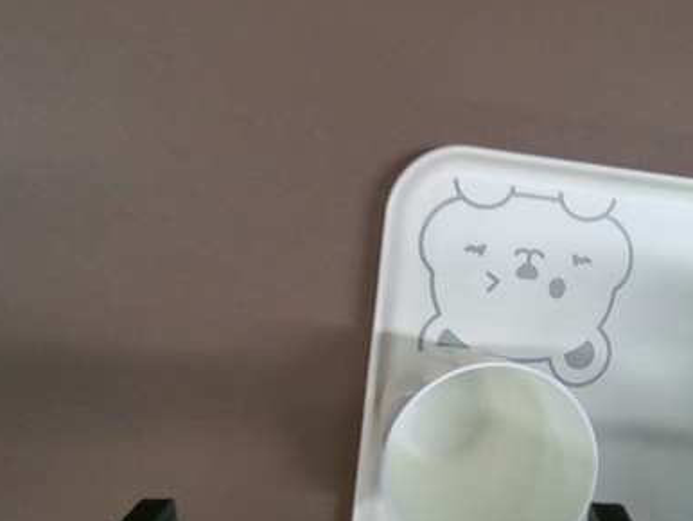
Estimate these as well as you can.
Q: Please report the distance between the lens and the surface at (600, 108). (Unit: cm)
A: 31 centimetres.
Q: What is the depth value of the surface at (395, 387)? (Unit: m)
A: 0.31 metres.
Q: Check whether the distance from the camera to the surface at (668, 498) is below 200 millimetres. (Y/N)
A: N.
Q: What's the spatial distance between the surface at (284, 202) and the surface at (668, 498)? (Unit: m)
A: 0.23 metres.
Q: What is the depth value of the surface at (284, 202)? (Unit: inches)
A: 12 inches.
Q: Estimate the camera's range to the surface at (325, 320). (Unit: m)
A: 0.31 metres.
